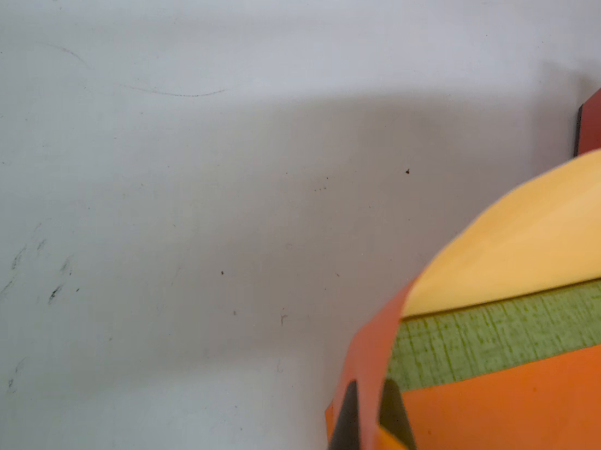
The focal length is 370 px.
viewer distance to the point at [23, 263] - 0.25 metres.
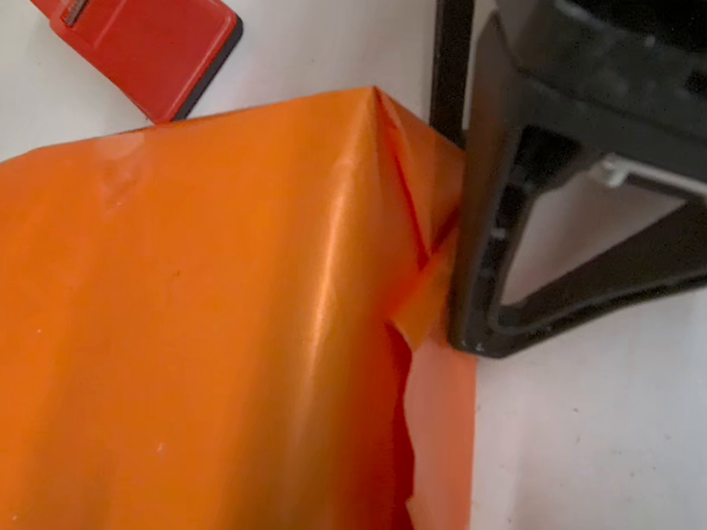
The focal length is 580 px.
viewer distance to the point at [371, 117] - 0.13 metres.
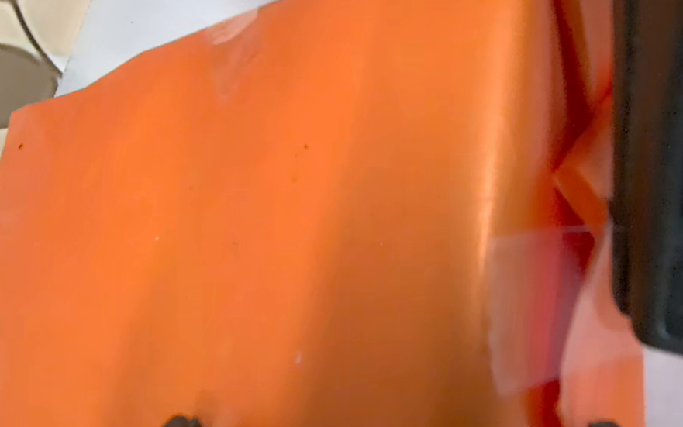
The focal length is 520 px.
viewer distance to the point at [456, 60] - 0.09 metres.
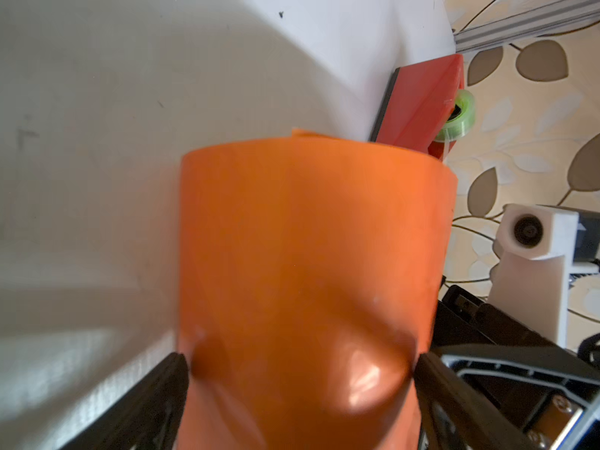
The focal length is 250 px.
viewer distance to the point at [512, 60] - 0.55 metres.
